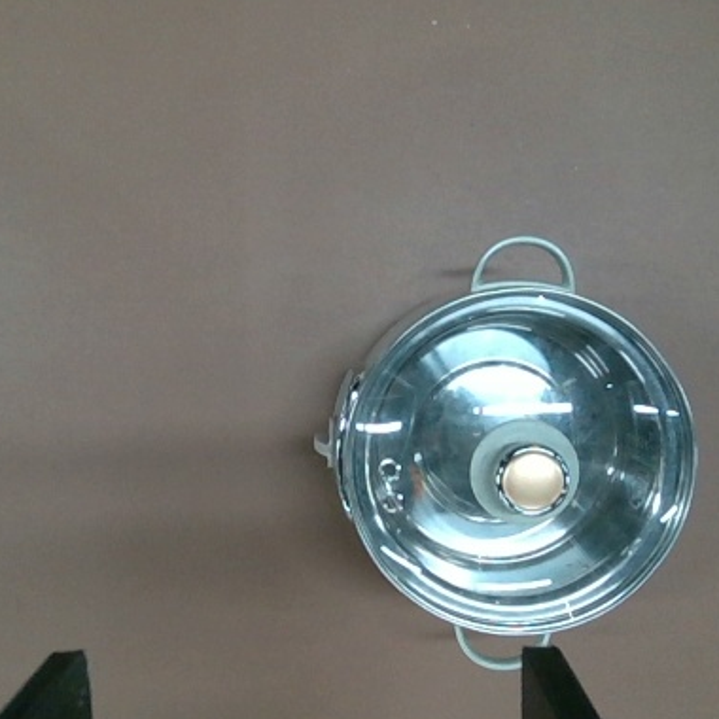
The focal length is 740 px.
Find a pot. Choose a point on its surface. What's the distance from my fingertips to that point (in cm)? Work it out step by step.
Where the fingertips would meet: pixel (306, 661), depth ≈ 16.4 cm
Pot: pixel (517, 481), depth ≈ 46.5 cm
Forward = object depth - fingertip depth = 46.5 - 16.4 = 30.1 cm
Right of the fingertips ≈ 11.4 cm
Down from the fingertips ≈ -0.5 cm
Total distance = √(forward² + right² + down²) = √(30.1² + 11.4² + (-0.5)²) = 32.2 cm
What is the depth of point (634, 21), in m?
0.599
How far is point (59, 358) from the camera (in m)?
0.641
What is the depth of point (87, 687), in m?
0.152
